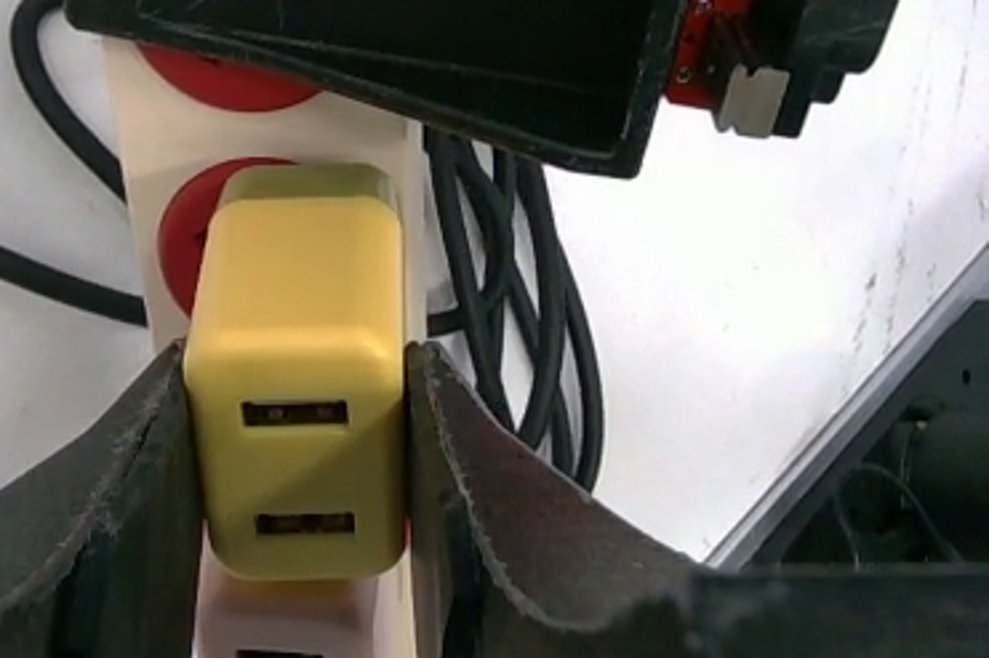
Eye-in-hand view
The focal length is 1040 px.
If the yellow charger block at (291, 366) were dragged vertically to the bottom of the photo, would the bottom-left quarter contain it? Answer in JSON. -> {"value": "yes"}
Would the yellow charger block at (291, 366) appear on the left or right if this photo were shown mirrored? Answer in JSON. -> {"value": "right"}
